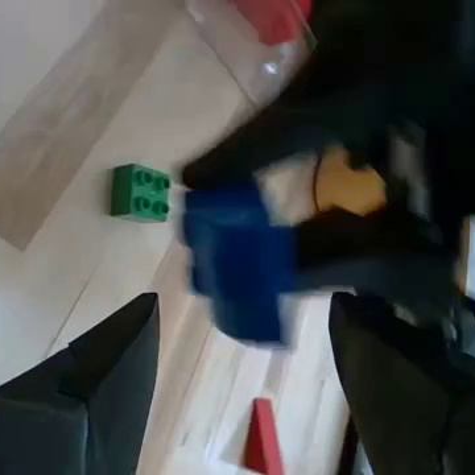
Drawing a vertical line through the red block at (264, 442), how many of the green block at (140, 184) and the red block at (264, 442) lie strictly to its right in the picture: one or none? none
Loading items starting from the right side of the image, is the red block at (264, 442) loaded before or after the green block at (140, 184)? before
